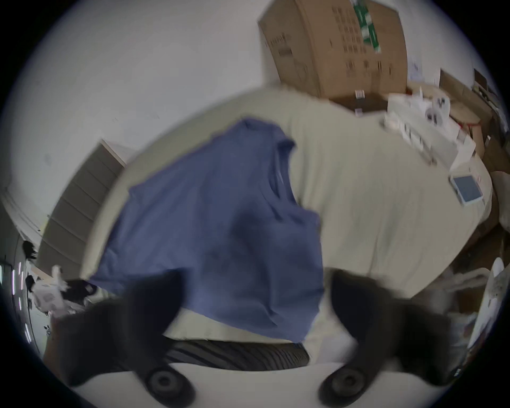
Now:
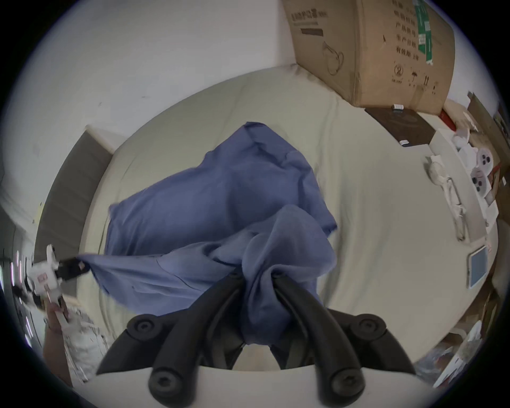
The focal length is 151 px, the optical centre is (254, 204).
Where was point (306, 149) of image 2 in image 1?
[280, 127]
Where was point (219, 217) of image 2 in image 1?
[219, 171]
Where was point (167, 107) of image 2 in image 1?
[174, 125]
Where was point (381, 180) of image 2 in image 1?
[336, 132]
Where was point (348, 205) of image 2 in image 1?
[310, 148]
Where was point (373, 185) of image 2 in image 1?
[329, 136]
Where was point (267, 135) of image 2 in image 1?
[252, 122]
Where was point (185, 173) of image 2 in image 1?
[195, 154]
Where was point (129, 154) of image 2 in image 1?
[143, 161]
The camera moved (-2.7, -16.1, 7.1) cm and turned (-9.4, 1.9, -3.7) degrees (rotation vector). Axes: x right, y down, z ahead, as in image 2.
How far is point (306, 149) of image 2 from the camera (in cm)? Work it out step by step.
In image 1: (280, 127)
Lens distortion: too large to triangulate
Estimated depth ≈ 27.3 cm
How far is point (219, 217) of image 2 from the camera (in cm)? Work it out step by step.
In image 1: (219, 171)
Lens distortion: small
With the camera's turn undone = (219, 171) rotated by (9.4, -1.9, 3.7) degrees = (215, 141)
Disparity in y = 141 − 217 = -76 px
Pixels from centre = 141 − 204 = -63 px
Depth = (focal length × move down − pixels from centre × move ahead) ÷ disparity = (151 × (-16.1) − (-63) × 7.1) ÷ (-76) = (-2431.1 − (-447.3)) ÷ (-76) = -1983.8 ÷ (-76) = 26.1 cm
